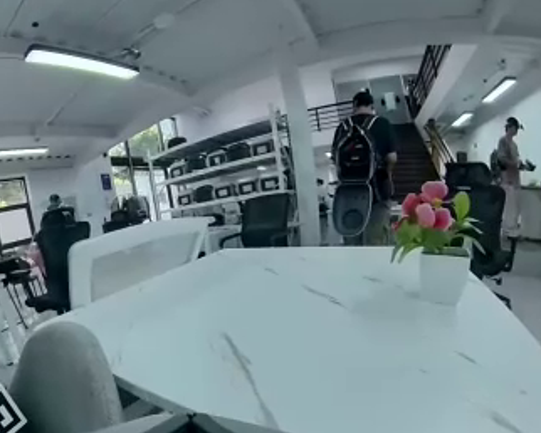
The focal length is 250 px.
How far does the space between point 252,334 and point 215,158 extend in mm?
3372

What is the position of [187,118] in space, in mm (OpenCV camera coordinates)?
(-2522, -3291, 8128)

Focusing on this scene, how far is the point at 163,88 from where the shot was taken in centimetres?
336.3

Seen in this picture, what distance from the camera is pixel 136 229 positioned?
19.14 inches

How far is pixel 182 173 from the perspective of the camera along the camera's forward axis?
363.7 centimetres

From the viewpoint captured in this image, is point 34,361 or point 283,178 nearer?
point 34,361

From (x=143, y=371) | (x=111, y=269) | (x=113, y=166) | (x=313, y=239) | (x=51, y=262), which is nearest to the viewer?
(x=143, y=371)

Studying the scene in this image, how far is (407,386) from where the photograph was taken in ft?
0.573

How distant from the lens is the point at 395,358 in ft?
0.712

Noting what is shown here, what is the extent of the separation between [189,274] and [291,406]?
0.504 metres

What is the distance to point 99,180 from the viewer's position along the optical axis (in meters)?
4.961

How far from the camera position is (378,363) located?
21.1 cm

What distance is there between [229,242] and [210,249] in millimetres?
214

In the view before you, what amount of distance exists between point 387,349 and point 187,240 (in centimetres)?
58.8

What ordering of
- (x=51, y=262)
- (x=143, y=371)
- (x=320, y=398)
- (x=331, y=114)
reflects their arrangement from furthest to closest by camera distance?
(x=331, y=114), (x=51, y=262), (x=143, y=371), (x=320, y=398)

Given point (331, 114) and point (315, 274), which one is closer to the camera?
point (315, 274)

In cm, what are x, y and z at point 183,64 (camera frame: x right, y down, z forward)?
(-102.1, -209.9, 324.5)

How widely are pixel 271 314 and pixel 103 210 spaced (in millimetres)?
5887

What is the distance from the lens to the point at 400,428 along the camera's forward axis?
0.132 m

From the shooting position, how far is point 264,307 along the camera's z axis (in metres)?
0.364

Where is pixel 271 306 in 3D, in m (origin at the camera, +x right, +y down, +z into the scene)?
(0.005, 0.131, 0.368)

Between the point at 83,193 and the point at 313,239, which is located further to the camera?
the point at 83,193

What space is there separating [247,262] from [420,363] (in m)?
0.522
